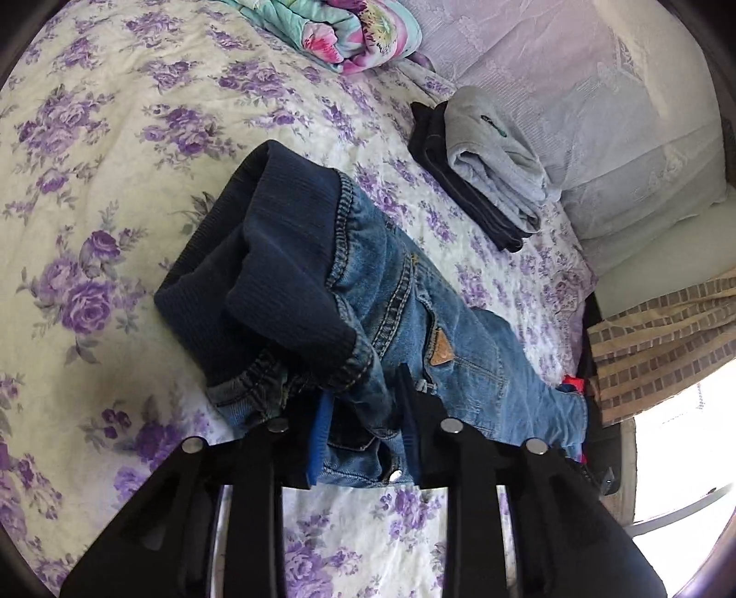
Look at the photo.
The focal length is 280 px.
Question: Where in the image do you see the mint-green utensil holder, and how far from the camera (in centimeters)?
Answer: I don't see the mint-green utensil holder anywhere in the frame.

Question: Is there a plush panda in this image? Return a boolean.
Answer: false

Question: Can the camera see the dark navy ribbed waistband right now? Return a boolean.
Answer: true

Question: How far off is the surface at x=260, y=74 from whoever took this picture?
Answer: 16.6 cm.

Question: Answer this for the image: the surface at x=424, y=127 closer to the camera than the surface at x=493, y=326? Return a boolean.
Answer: false

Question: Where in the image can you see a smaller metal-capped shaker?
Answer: I can't spot any smaller metal-capped shaker.

